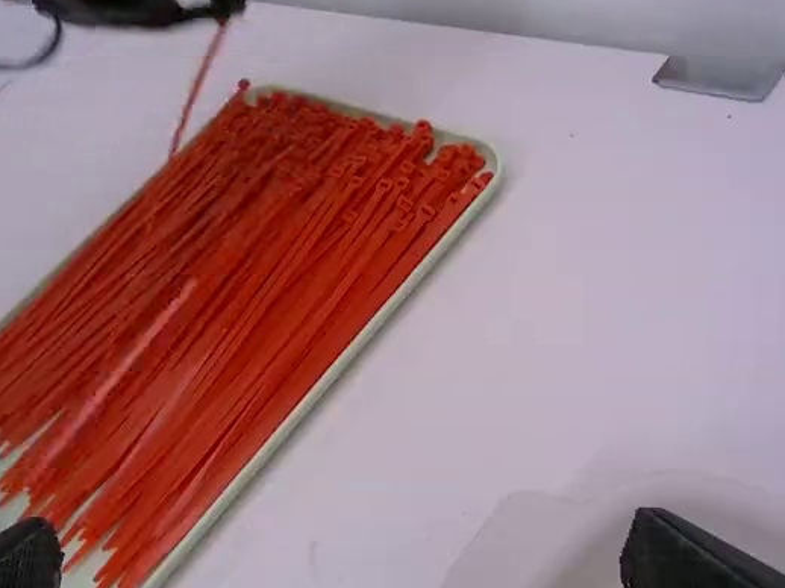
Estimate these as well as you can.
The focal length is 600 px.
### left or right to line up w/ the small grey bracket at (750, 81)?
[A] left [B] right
[B]

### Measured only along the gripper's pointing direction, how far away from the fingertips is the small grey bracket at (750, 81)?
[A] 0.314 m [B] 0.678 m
[A]

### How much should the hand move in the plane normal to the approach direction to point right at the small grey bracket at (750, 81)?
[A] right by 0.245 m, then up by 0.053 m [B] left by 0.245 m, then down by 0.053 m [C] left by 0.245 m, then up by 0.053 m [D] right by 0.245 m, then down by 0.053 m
[A]

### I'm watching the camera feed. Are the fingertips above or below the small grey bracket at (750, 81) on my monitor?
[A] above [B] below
[B]

